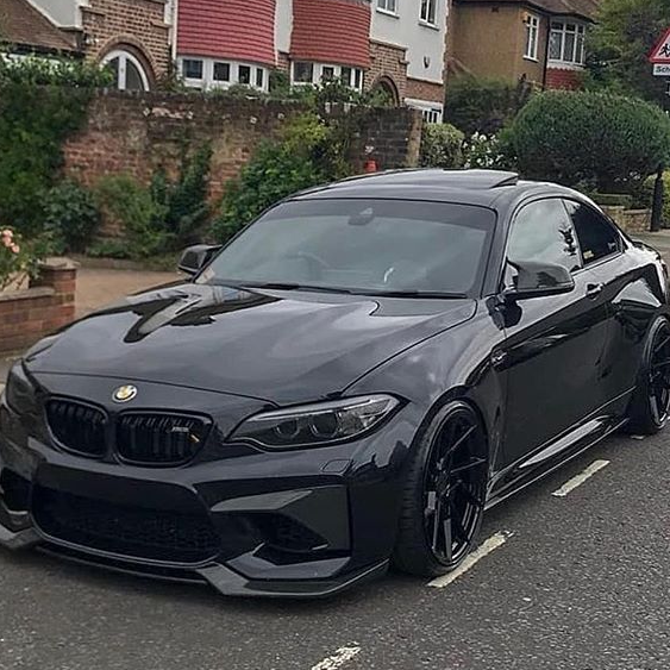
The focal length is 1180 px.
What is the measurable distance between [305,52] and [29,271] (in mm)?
18277

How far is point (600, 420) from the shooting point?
6.41m

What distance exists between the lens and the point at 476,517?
4853mm

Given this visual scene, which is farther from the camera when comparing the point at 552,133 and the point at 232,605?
the point at 552,133

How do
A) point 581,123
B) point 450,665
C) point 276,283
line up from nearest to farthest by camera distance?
point 450,665 → point 276,283 → point 581,123

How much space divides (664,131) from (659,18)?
21502 millimetres

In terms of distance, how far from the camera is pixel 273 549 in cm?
419

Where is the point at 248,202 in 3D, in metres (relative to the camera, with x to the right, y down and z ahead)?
(-1.04, -1.58, 14.13)

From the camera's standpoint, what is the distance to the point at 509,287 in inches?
214

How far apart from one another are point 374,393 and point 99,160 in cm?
1154

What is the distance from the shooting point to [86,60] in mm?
19788

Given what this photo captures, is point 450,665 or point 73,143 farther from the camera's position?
point 73,143

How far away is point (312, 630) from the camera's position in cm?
411

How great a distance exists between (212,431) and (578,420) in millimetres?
2537

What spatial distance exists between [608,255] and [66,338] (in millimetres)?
3378

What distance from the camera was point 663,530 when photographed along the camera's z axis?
5467mm

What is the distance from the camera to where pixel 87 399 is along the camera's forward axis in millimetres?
4309

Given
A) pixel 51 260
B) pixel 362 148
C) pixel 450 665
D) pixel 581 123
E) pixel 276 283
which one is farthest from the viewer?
pixel 581 123

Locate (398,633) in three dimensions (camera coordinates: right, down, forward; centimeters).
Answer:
(22, 104, 412)

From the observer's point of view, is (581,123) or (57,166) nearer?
(57,166)

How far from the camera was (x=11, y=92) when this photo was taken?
49.6ft

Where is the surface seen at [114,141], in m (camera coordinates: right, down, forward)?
(-2.81, -2.47, 15.09)

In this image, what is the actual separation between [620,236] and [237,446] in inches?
152
